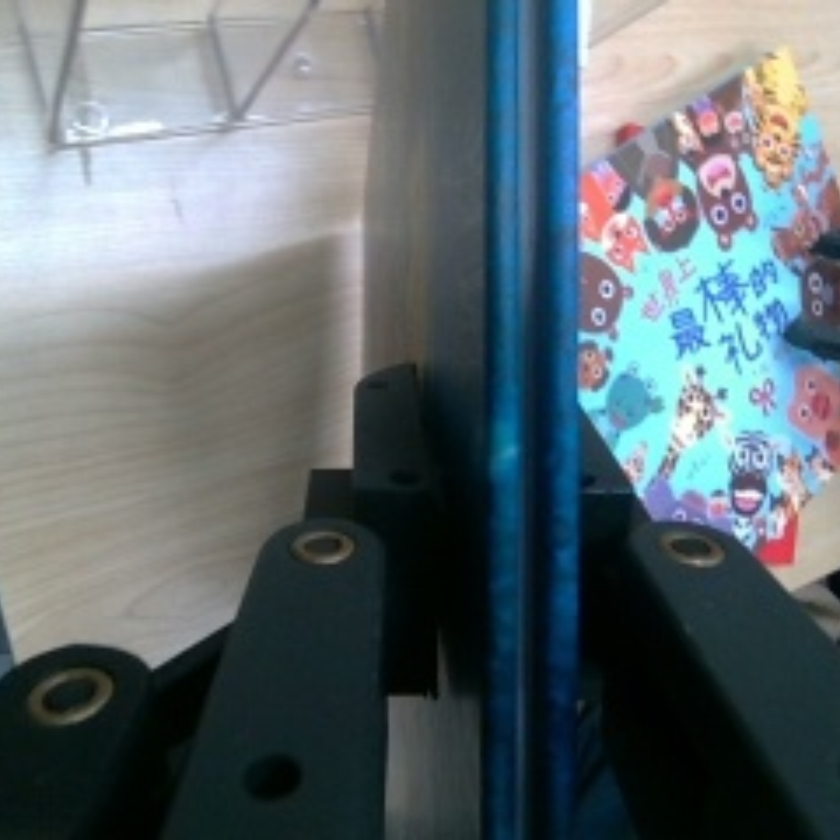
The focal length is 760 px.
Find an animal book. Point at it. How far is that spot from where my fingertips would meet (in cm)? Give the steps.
Where the fingertips would meet: pixel (448, 433), depth ≈ 11.2 cm
Animal book: pixel (733, 418), depth ≈ 45.5 cm
Ahead = object depth - fingertip depth = 45.5 - 11.2 = 34.3 cm
Right of the fingertips ≈ 20.1 cm
Down from the fingertips ≈ -0.3 cm
Straight-line distance = sqrt(ahead^2 + right^2 + down^2) = sqrt(34.3^2 + 20.1^2 + (-0.3)^2) = 39.8 cm
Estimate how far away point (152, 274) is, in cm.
33.2
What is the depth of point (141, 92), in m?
0.328
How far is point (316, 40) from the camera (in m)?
0.361
